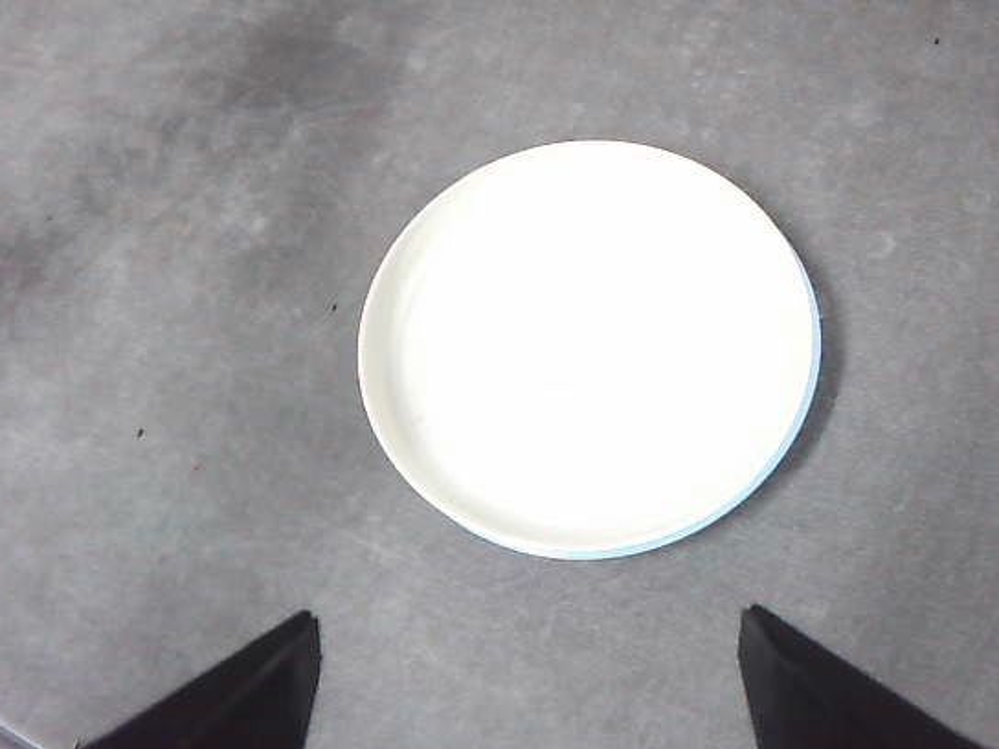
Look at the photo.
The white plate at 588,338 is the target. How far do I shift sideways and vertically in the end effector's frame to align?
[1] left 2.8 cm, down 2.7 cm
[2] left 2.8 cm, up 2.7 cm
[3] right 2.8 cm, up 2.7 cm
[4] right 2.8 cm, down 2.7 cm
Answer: [4] right 2.8 cm, down 2.7 cm
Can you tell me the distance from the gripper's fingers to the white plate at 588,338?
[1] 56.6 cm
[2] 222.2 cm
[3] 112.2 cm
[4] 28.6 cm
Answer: [4] 28.6 cm
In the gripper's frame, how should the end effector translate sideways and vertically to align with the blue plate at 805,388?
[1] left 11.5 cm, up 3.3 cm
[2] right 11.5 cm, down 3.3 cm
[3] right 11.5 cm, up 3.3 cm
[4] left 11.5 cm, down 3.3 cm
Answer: [2] right 11.5 cm, down 3.3 cm
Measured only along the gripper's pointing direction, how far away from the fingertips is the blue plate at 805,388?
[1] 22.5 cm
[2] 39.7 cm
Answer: [1] 22.5 cm
